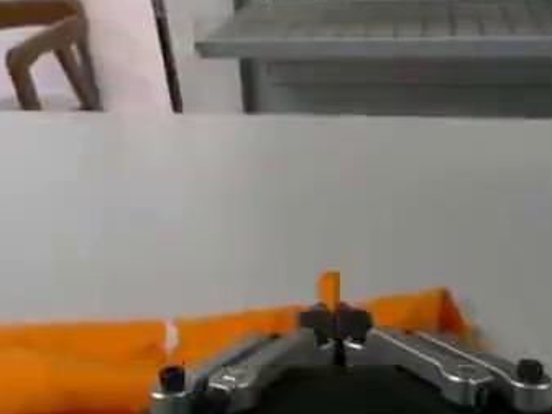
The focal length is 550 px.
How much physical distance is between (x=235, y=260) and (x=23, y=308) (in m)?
0.132

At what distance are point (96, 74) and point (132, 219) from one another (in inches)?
67.42

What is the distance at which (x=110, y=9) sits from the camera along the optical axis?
6.044 feet

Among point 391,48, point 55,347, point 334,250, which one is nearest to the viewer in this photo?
point 55,347

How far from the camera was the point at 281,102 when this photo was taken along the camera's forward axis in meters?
1.550

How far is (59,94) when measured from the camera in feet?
6.707

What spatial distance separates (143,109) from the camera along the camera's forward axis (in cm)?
199.9

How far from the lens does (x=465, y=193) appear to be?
0.406 metres

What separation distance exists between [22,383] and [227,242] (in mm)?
156

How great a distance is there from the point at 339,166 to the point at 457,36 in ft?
2.319

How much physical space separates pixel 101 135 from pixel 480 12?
0.943 metres

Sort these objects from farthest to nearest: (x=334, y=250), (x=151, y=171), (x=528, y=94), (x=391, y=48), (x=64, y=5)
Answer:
1. (x=64, y=5)
2. (x=528, y=94)
3. (x=391, y=48)
4. (x=151, y=171)
5. (x=334, y=250)

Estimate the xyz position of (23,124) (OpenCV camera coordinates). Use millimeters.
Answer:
(-284, -94, 637)

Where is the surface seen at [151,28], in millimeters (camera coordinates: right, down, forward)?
(-408, -591, 1840)

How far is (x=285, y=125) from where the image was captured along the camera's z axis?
55.7cm

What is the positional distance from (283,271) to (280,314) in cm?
4.9

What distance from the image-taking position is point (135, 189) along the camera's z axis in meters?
0.468

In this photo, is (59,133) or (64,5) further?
(64,5)

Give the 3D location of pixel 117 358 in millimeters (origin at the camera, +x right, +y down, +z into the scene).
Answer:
(-83, 80, 295)

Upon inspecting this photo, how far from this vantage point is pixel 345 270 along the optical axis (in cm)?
34.2

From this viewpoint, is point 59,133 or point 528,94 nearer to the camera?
point 59,133

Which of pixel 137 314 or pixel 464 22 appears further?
pixel 464 22

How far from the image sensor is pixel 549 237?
0.347m
